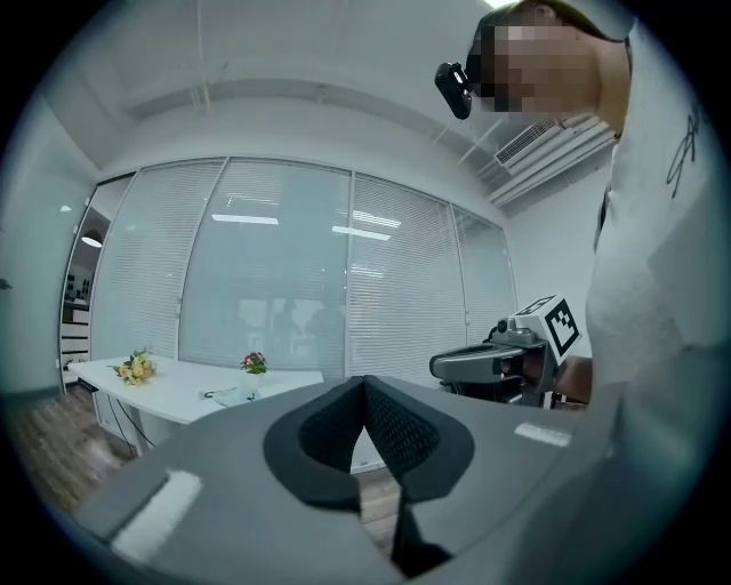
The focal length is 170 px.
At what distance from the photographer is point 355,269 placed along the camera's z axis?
116.3cm

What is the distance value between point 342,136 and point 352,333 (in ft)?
5.988

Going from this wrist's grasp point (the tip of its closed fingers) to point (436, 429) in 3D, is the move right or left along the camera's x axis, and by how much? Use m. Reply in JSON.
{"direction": "right", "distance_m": 0.018}

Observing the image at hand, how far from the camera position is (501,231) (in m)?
1.947

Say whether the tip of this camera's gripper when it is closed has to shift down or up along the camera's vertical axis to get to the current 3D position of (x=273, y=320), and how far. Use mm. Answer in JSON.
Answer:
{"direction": "down", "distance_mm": 118}

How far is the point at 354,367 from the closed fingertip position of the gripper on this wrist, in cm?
102.8

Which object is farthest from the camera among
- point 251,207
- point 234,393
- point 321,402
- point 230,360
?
point 251,207

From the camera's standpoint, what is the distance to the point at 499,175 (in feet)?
6.179

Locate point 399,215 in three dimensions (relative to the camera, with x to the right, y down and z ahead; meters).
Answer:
(0.280, -0.648, 1.375)

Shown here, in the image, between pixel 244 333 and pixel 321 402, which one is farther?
pixel 244 333

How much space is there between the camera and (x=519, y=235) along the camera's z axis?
1.907 metres

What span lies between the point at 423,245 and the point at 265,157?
150.9 centimetres

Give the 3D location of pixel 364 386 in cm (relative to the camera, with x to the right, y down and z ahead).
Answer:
(-0.1, 6.2, 10.4)

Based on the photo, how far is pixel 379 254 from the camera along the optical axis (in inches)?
48.99

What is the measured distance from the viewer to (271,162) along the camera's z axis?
3.609 ft

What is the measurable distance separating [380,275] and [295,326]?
662 mm

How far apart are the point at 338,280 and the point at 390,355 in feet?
2.024

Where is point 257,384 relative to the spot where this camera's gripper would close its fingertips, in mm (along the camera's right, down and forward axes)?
(-492, 361, 530)

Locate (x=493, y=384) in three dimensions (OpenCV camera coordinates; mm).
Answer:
(148, 107, 158)

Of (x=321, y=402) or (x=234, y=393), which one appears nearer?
(x=321, y=402)

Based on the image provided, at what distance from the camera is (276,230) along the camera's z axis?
1.037 m

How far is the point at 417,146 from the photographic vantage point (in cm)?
167.4

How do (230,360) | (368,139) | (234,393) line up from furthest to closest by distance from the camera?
1. (368,139)
2. (230,360)
3. (234,393)

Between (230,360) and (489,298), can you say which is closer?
(230,360)

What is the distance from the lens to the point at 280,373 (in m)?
0.857

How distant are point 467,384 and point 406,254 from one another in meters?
1.238

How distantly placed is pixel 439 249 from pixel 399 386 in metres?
1.560
